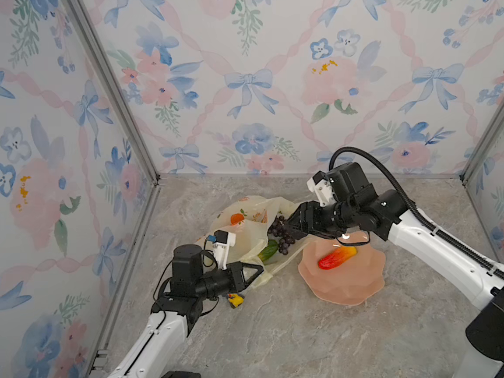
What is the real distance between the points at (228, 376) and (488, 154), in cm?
110.9
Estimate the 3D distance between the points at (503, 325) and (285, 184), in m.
0.875
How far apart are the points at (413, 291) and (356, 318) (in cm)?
19.7
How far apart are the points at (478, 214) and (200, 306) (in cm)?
103.9
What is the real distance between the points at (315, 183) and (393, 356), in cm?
48.9
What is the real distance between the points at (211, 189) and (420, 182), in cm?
78.4
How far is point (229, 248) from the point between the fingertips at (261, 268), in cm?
10.4
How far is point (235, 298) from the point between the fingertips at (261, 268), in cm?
15.9
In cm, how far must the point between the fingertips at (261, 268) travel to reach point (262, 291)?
16.1
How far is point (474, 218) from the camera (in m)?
1.149
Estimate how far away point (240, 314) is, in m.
0.903
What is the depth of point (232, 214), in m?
1.021
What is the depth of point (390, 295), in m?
0.947
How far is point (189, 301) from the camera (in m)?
0.637
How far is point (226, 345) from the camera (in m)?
0.853
